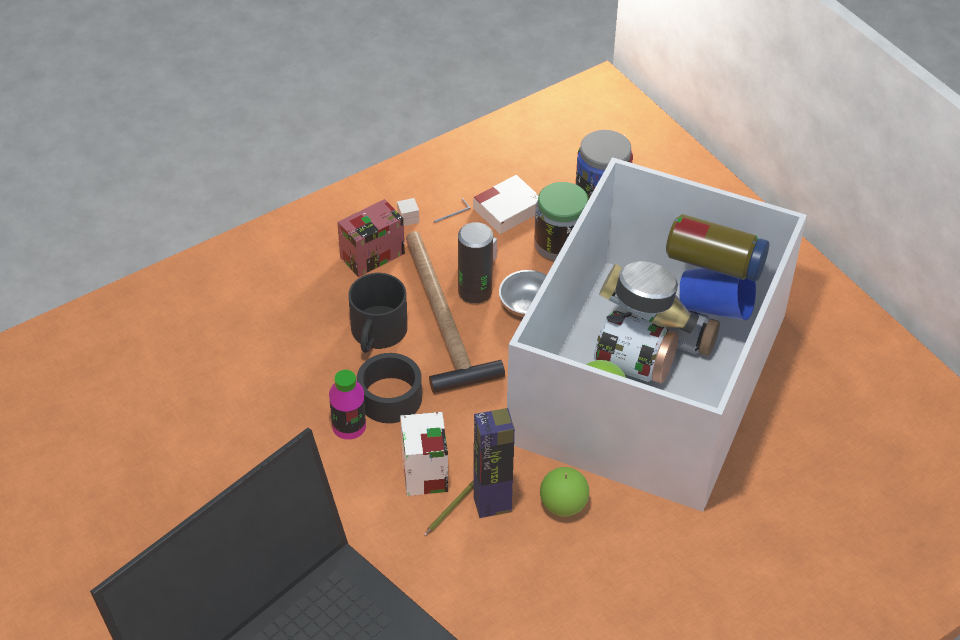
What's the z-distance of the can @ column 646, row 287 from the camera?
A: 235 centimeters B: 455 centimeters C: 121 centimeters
A
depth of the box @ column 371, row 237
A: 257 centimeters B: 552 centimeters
A
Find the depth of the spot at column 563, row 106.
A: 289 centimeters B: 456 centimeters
A
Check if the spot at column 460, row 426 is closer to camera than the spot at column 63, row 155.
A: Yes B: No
A
